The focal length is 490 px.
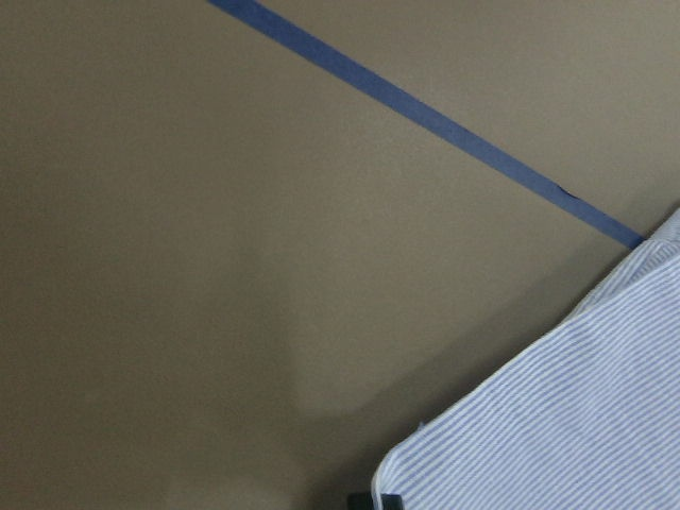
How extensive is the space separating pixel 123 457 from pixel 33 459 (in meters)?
0.02

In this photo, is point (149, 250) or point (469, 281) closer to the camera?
point (149, 250)

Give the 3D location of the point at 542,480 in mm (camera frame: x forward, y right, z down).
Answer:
(194, 79, 88)

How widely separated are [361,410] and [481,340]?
6.0 centimetres

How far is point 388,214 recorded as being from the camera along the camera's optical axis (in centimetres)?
18.9

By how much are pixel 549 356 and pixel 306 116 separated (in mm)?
136

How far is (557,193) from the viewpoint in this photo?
0.23m

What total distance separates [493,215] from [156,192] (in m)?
0.14

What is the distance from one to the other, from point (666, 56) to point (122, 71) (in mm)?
287

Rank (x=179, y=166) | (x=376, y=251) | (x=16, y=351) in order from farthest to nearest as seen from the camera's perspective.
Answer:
(x=376, y=251) → (x=179, y=166) → (x=16, y=351)

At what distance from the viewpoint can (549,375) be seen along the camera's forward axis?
0.660ft

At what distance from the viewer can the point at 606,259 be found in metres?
0.24

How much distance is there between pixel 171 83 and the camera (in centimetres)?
16.0

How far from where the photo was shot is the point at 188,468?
15.0cm

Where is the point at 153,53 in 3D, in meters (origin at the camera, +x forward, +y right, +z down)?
(0.159, -0.060, -0.066)

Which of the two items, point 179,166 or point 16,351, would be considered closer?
point 16,351

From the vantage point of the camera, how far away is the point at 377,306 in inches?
7.20

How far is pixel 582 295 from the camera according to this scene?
0.23 metres

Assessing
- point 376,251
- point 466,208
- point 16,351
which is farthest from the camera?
point 466,208

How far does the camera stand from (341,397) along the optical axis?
0.17 m

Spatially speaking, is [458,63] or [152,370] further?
[458,63]

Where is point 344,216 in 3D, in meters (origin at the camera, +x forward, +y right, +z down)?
(0.181, 0.002, -0.015)

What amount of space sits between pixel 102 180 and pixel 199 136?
1.31 inches
